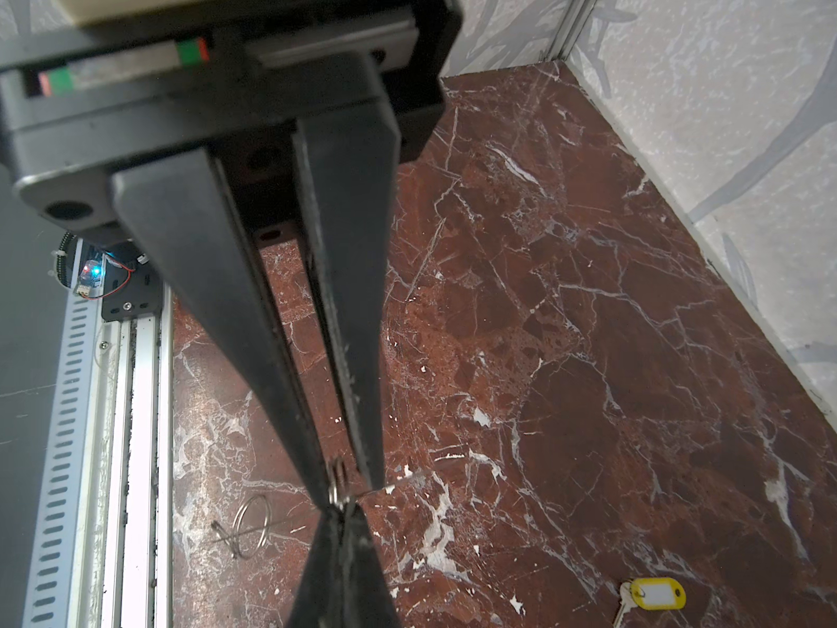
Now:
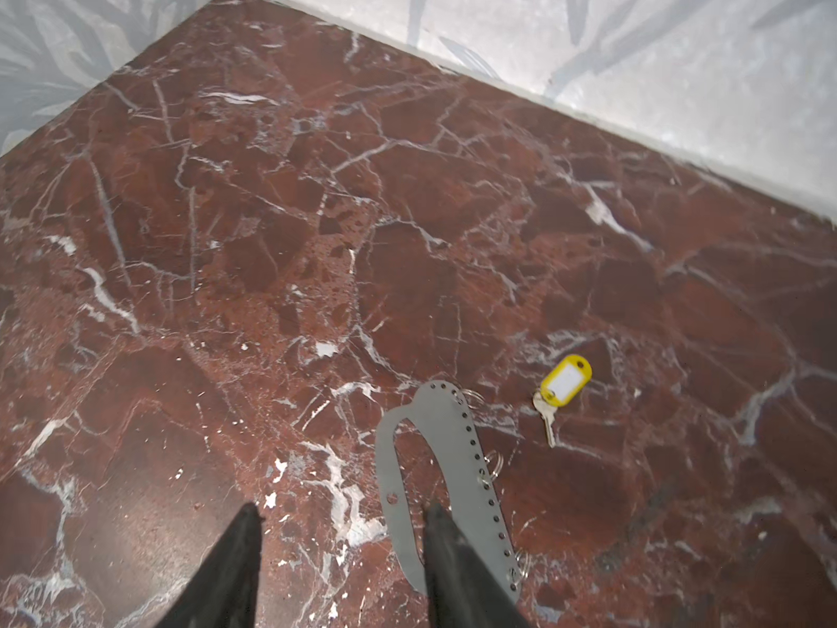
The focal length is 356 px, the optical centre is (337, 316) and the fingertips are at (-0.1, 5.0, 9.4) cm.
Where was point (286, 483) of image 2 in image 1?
[405, 486]
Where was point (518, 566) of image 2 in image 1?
out of view
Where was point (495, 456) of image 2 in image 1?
[566, 596]
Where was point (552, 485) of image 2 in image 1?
out of view
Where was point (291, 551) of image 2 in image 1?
[386, 532]
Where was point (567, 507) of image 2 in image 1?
out of view
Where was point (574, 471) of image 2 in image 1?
out of view
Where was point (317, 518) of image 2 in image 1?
[414, 526]
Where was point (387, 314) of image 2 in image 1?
[542, 429]
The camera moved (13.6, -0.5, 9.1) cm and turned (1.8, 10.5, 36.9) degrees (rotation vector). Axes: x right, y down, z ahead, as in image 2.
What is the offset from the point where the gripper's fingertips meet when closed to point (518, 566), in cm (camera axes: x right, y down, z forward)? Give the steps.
Match in image 1: out of view, so can't triangulate
Depth ≈ 24.7 cm
Right of the camera ≈ 12.6 cm
Down from the camera ≈ 16.3 cm
Offset = (right, down, depth) − fingertips = (12.6, 16.3, 24.7) − (-0.1, 5.0, 9.4) = (12.7, 11.3, 15.3) cm
Is that point where the fingertips would close? no
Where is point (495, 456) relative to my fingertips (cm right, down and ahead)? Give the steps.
Match in image 1: (566, 596)
Lens distortion: small, but non-square pixels can throw off triangulation
Depth ≈ 27.5 cm
Right of the camera ≈ 12.2 cm
Down from the camera ≈ 10.1 cm
Offset = (right, down, depth) − fingertips = (12.2, 10.1, 27.5) − (-0.1, 5.0, 9.4) = (12.3, 5.1, 18.1) cm
Is that point where the fingertips would close? no
